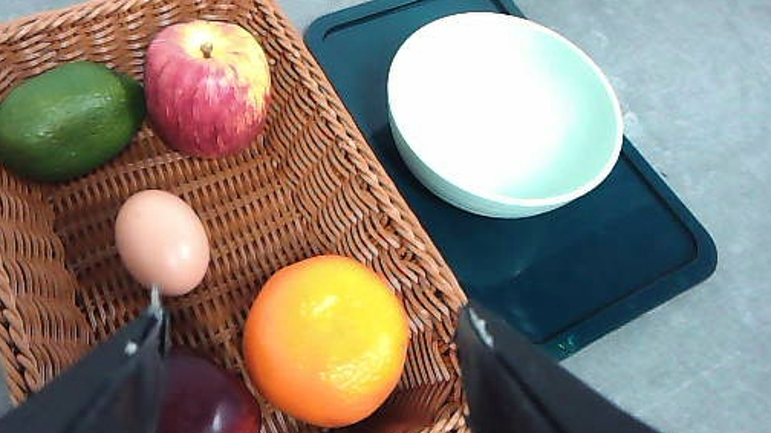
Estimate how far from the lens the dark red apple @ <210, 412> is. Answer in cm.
approx. 28.6 centimetres

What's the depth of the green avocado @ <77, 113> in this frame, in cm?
approx. 36.4 centimetres

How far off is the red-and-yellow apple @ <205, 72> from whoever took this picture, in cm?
approx. 36.2 centimetres

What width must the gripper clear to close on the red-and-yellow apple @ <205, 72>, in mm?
approx. 66 millimetres

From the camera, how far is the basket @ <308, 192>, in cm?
approx. 40.1 centimetres

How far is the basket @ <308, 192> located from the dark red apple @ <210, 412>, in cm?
approx. 14.8 centimetres

